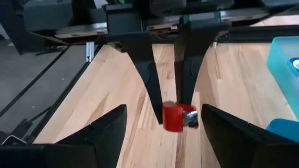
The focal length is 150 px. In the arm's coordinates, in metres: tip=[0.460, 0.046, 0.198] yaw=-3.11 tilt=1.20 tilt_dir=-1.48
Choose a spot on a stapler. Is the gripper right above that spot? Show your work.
Stapler: at (175, 116)
Where the gripper would land: (166, 109)
Offset right in the picture ≈ 0.006 m
Offset up in the picture ≈ -0.007 m
Picture right, in the arm's axes = (cos(yaw), sin(yaw)) = (cos(-3.11), sin(-3.11)) = (-1.000, -0.032)
Picture up, in the arm's axes = (-sin(yaw), cos(yaw)) = (0.032, -1.000)
Move = offset right · picture right + offset up · picture up = 0.006 · (-1.000, -0.032) + (-0.007) · (0.032, -1.000) = (-0.006, 0.007) m
New position = tip + move = (0.460, 0.046) + (-0.006, 0.007) = (0.454, 0.053) m
Distance to move = √((-0.006)² + 0.007²) = 0.009 m
Lined up (within 0.02 m)? 0.009 < 0.02, so yes
